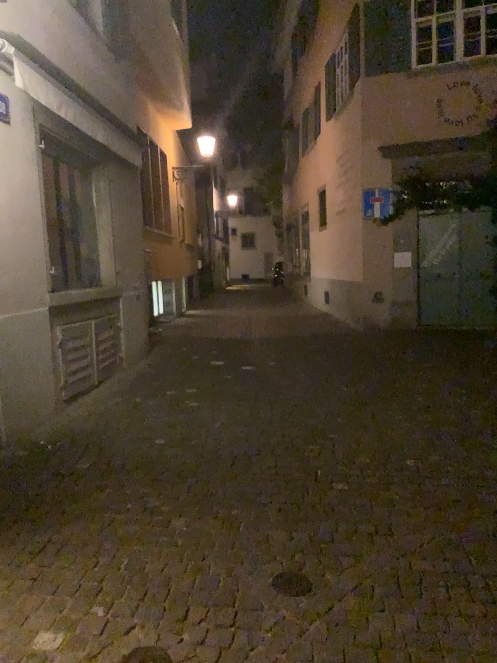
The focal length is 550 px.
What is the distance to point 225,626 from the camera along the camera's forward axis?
7.32 feet

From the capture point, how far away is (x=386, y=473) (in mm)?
3773

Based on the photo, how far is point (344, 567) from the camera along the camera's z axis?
2.67m

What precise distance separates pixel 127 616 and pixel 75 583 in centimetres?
35

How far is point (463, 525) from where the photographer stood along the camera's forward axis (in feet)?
10.1

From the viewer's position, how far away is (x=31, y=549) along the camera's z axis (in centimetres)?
276

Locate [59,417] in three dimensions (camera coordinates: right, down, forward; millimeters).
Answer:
(-1682, 830, 4961)

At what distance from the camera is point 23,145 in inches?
182

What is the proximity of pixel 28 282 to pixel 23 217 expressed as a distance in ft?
1.76

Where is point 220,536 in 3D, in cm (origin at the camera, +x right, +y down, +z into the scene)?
(-14, 112, 292)

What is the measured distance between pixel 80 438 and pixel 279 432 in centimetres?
161

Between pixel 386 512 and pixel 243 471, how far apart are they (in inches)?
39.9

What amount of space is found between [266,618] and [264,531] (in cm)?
71

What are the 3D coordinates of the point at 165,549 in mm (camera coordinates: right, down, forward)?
(-411, 1129, 2785)

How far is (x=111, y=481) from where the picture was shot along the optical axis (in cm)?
359

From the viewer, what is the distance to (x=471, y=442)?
14.1 feet

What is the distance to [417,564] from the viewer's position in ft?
8.84
